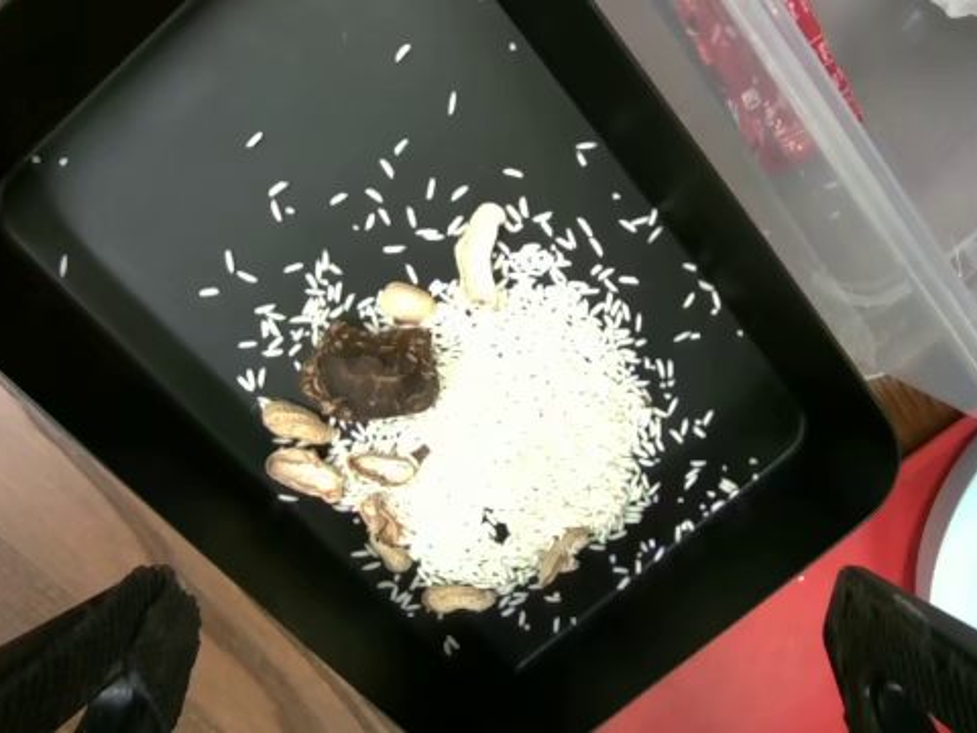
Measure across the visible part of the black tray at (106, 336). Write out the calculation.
True span: about 18.8 cm
Opposite edges: (181, 531), (622, 49)
Apparent span = sqrt((622 - 181)^2 + (531 - 49)^2) = 653 px
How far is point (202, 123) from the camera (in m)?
0.204
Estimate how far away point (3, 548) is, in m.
0.234
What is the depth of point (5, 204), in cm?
20.5
